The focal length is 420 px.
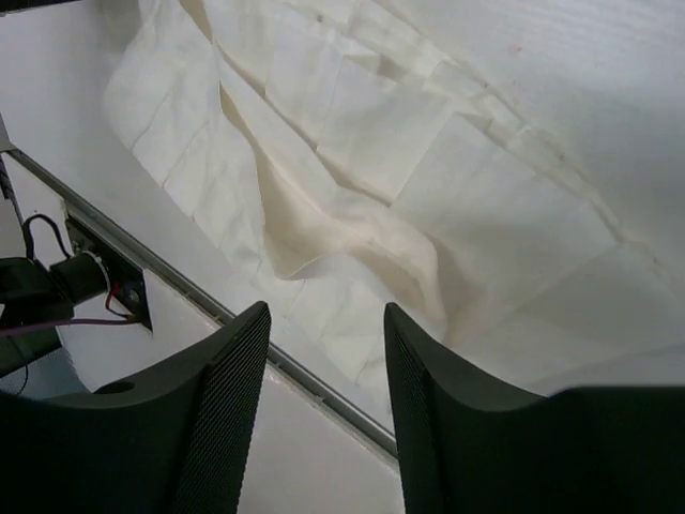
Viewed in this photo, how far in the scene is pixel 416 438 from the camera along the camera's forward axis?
86 mm

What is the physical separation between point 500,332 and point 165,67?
323 mm

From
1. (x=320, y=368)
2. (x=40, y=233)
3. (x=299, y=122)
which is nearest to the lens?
(x=299, y=122)

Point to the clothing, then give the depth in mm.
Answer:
[364, 181], 265 mm

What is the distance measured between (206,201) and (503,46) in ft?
0.887

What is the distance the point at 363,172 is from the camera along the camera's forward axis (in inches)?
10.36

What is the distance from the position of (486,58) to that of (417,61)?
3.5 centimetres

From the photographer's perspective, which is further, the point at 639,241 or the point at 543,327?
the point at 543,327

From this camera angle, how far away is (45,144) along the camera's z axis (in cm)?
56.2

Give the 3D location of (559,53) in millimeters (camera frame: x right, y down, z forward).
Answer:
(92, -89, 175)

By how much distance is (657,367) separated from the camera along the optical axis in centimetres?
20.4

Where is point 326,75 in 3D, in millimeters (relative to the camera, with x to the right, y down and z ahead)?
(-9, -112, 249)

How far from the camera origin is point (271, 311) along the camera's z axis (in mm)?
392

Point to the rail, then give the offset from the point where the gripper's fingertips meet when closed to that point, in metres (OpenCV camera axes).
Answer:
[214, 311], offset (-0.136, 0.036, 0.316)

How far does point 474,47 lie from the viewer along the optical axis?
194 mm

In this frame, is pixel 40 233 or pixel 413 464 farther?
pixel 40 233

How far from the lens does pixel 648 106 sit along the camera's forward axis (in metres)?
0.165

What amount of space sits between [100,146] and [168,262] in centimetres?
15.0

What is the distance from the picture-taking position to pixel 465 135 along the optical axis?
215mm
